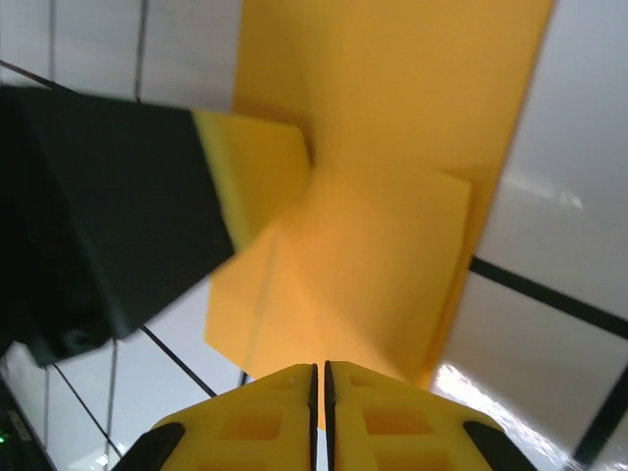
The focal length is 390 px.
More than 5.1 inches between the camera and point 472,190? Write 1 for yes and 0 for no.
0
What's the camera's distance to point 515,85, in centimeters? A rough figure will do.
Approximately 8 centimeters.
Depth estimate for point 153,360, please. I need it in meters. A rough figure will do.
The depth is 0.20 meters.
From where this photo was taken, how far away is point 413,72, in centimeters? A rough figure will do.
Maybe 10 centimeters.
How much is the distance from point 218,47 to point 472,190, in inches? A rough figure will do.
I'd say 4 inches.
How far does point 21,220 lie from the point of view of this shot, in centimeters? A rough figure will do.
Its depth is about 8 centimeters.
